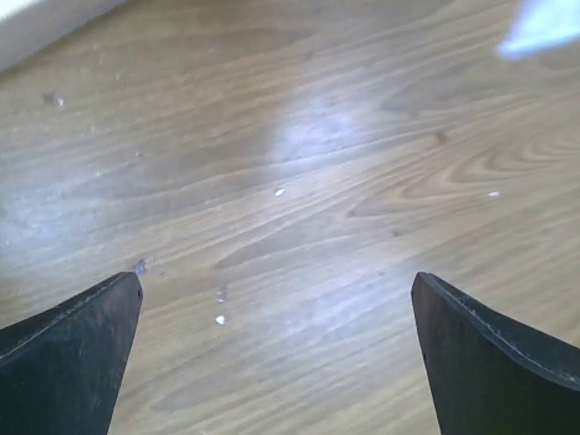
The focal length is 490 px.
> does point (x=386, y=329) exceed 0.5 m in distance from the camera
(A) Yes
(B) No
B
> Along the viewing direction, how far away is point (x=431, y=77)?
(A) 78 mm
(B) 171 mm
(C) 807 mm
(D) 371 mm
D
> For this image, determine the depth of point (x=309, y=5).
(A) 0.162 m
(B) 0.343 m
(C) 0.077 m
B
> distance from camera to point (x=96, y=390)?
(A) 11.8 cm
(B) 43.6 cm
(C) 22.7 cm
A
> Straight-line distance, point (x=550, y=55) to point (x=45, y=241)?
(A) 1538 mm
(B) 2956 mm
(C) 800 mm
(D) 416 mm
D
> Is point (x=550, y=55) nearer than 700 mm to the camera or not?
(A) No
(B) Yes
B
